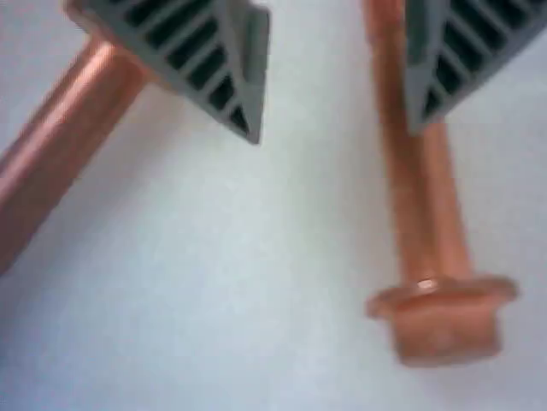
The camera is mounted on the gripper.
Can you estimate how far the surface at column 246, row 284 is from the white sheet at column 257, row 300, in mm? Number only.
Answer:
8
Let me check the distance from the surface at column 142, row 261 to the surface at column 285, row 267. Answer in mm. Number only.
Answer:
56
How far does the white sheet at column 257, row 300 lie from the point of view of this shot, in mm? Number only.
Answer:
154
I want to know how far the surface at column 142, row 261 is from the camera. Answer in mm. Number only.
Answer:
151
